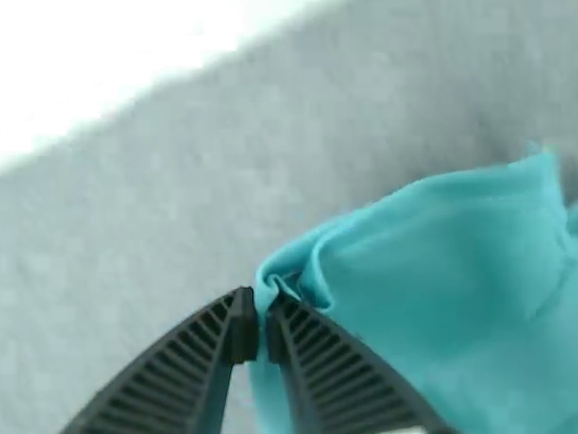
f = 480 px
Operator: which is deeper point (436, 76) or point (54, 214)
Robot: Point (54, 214), by depth.
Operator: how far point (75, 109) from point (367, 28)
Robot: I'd say 8.8 in.
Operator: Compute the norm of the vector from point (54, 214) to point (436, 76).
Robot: Best guess: 11.2 in.
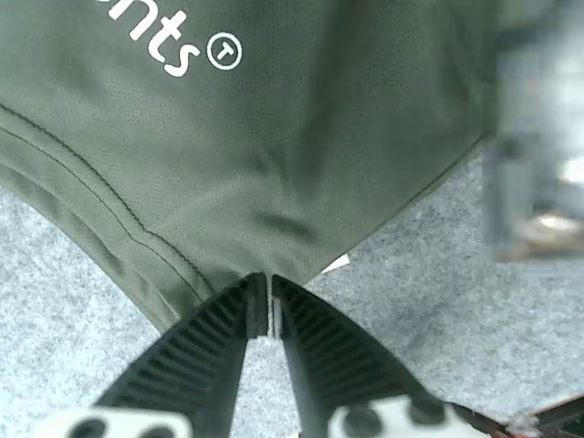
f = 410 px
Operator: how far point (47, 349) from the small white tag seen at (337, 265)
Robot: I'd say 5.7 in.
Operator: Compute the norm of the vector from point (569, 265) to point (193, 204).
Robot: Best guess: 6.5 in.
